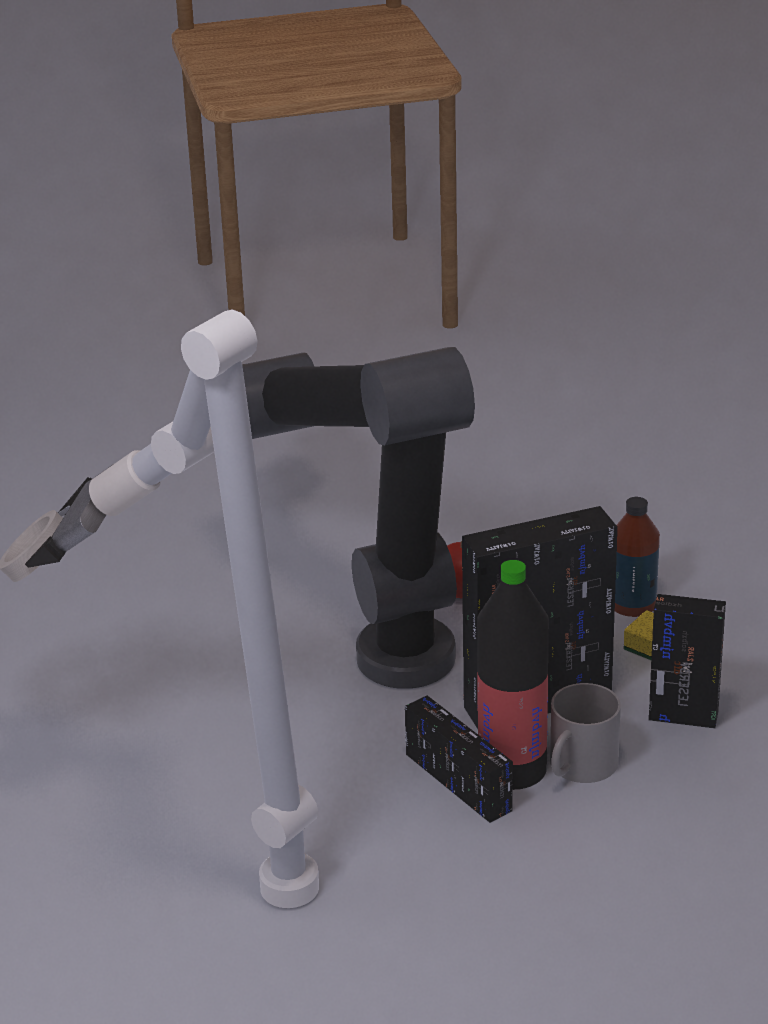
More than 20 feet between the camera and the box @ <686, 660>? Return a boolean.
False
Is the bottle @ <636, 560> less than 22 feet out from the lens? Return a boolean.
True
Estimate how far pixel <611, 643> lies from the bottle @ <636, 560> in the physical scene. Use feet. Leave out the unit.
0.6
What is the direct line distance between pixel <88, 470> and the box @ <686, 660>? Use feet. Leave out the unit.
3.6
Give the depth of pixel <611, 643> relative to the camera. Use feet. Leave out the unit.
9.2
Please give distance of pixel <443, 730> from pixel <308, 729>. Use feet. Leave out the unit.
0.7
